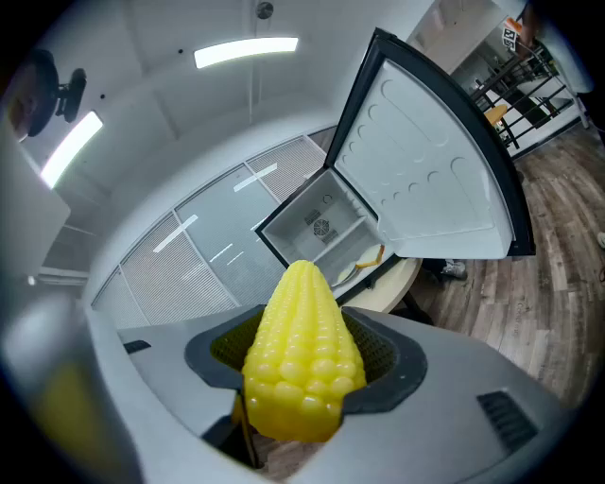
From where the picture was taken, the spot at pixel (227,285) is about one hundred thirty-nine centimetres away.
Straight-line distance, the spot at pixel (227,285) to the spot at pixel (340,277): one hundred thirty centimetres.
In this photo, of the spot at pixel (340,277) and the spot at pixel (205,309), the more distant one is the spot at pixel (205,309).
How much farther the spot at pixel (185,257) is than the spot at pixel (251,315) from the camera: one hundred twenty-five centimetres.
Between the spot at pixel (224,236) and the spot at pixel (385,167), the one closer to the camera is the spot at pixel (385,167).
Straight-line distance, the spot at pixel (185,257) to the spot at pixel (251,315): one hundred eighty-two centimetres.
